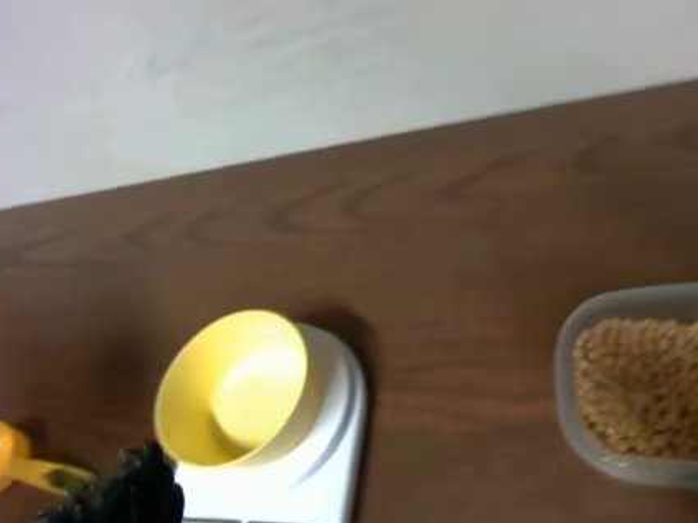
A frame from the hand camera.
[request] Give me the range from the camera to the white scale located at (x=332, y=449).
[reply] Depth: 15.3 inches.
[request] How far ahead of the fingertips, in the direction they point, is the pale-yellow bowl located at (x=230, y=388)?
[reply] About 11.2 inches, forward only.
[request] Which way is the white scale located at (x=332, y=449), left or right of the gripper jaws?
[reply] Left, that's it.
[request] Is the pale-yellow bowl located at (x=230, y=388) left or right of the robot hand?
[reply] Left, I think.
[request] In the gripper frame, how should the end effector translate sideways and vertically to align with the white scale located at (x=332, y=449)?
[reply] You'd move 2.8 inches left and 7.6 inches down.
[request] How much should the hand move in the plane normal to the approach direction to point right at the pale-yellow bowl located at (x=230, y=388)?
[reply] Go 6.3 inches left and 6.9 inches down.
